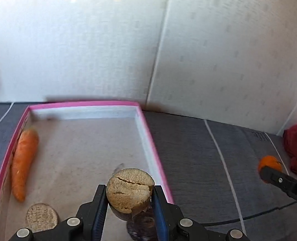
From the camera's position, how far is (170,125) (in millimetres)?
296

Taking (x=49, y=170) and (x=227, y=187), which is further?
(x=227, y=187)

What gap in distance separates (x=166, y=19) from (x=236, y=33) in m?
0.119

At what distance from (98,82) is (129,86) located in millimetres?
52

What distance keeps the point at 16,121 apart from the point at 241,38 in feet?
1.343

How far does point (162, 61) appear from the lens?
26.0 centimetres

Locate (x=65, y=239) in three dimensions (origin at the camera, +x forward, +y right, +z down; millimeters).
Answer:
(51, -34, 49)

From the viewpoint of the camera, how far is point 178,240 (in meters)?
0.062

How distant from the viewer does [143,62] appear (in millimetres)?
259

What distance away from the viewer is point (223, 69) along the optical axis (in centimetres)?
27.0

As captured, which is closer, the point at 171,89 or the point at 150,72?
the point at 150,72

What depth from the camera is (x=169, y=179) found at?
0.207 metres

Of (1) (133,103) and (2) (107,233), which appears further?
(1) (133,103)

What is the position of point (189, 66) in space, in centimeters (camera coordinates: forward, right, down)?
(26.7, 6.9, -9.2)

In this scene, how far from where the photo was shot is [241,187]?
8.65 inches

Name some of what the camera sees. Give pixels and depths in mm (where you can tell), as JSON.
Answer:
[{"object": "pink-rimmed box", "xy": [155, 146]}, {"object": "carrot", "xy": [24, 162], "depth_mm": 157}]

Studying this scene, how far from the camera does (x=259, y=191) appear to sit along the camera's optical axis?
8.58 inches

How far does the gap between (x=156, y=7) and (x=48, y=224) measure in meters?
0.290
